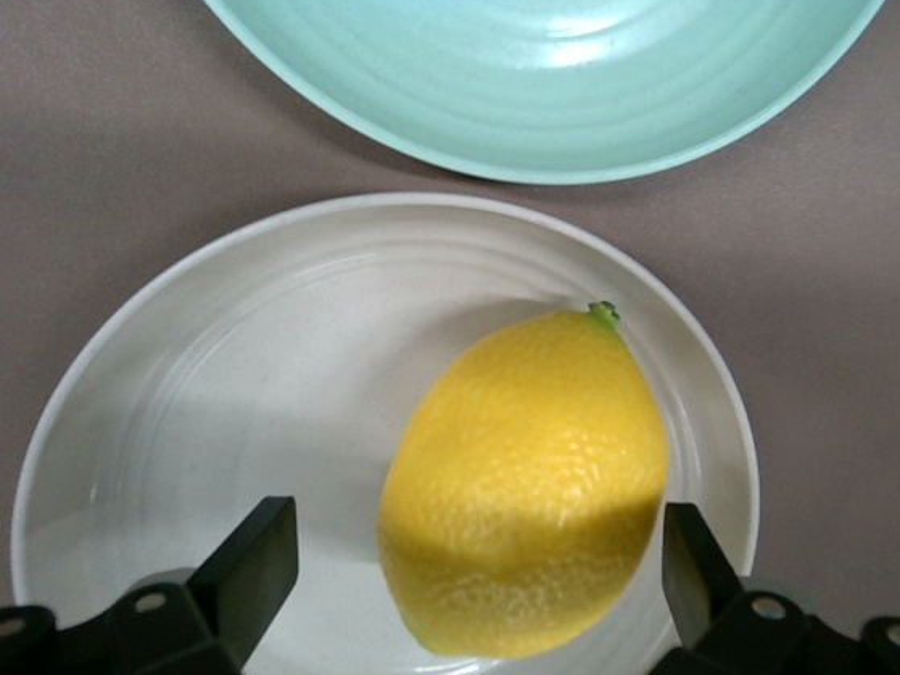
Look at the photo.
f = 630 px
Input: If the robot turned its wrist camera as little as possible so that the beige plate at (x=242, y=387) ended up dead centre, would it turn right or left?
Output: left
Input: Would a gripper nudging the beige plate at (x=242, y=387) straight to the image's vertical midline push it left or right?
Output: right
